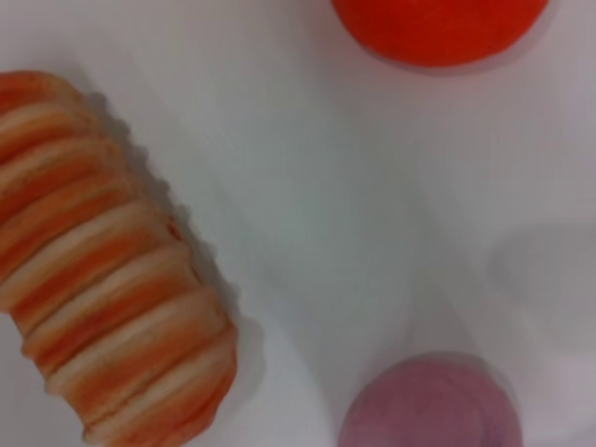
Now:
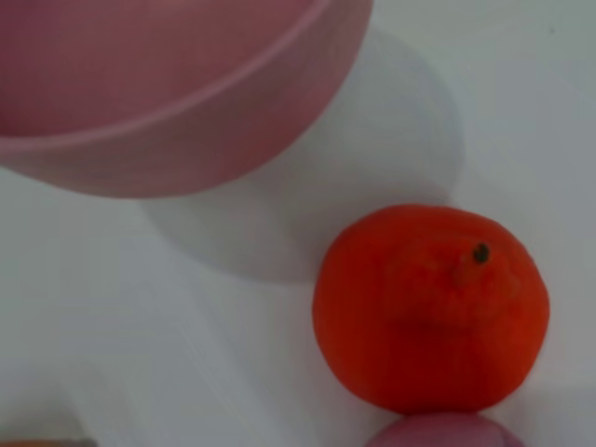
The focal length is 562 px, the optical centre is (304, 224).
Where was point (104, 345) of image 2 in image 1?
[110, 13]
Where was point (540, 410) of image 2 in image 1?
[534, 80]
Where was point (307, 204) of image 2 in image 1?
out of view
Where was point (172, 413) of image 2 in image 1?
[180, 77]
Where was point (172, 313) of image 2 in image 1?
out of view
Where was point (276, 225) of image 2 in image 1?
out of view
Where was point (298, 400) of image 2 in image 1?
[301, 70]
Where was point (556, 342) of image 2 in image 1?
[560, 18]
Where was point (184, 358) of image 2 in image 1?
[190, 27]
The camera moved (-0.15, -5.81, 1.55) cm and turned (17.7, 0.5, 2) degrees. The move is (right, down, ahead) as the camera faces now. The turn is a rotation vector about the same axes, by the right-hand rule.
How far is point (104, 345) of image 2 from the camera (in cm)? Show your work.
In image 1: (110, 13)
Lens distortion: small
Without the rotation = (110, 13) rotated by (-17.7, -0.5, -2) degrees = (113, 202)
Parallax in y = 202 - 345 = -143 px
Pixels from centre = 202 - 224 = -22 px
Depth = (focal length × move down - pixels from centre × move ahead) / parallax = (562 × (-5.81) - (-22) × 1.55) / (-143) = (-3265.22 - (-34.1)) / (-143) = -3231.12 / (-143) = 22.6 cm
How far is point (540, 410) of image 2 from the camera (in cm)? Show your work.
In image 1: (534, 80)
Lens distortion: small
Without the rotation = (534, 80) rotated by (-17.7, -0.5, -2) degrees = (519, 249)
Parallax in y = 249 - 410 = -161 px
Pixels from centre = 249 - 224 = 25 px
Depth = (focal length × move down - pixels from centre × move ahead) / parallax = (562 × (-5.81) - 25 × 1.55) / (-161) = (-3265.22 - 38.75) / (-161) = -3303.97 / (-161) = 20.5 cm
